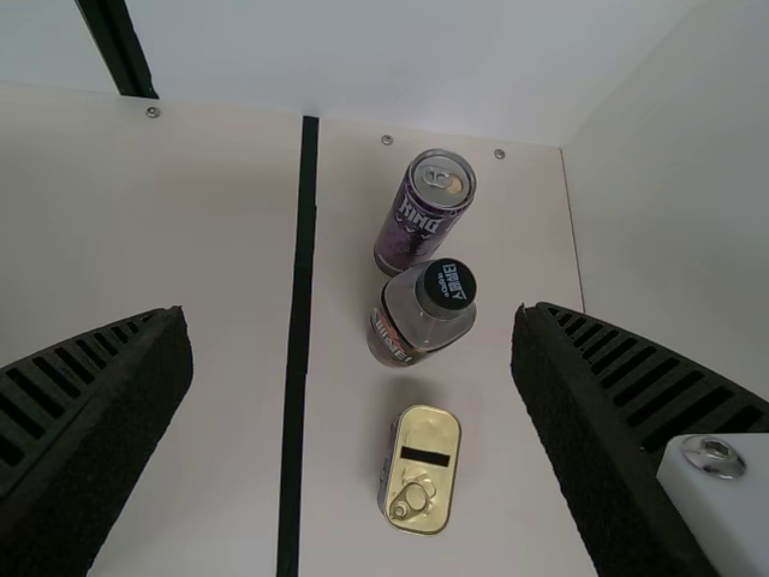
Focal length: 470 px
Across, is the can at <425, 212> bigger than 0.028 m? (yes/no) Yes.
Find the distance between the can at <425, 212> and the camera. ~0.366 m.
